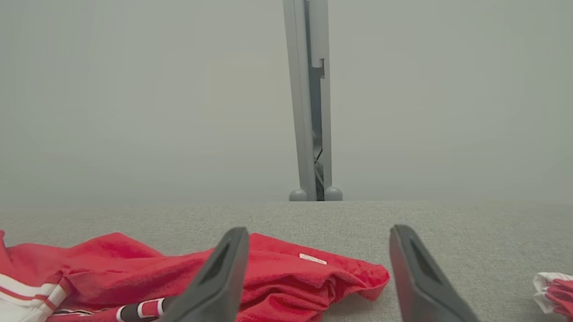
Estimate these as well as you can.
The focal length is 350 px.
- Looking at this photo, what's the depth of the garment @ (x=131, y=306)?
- It's about 23.6 centimeters away.
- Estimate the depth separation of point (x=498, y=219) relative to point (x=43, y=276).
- Something like 11.2 centimeters.
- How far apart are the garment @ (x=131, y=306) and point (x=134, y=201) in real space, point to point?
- ~63.7 centimeters
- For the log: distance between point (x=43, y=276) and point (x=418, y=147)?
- roughly 63.8 centimeters
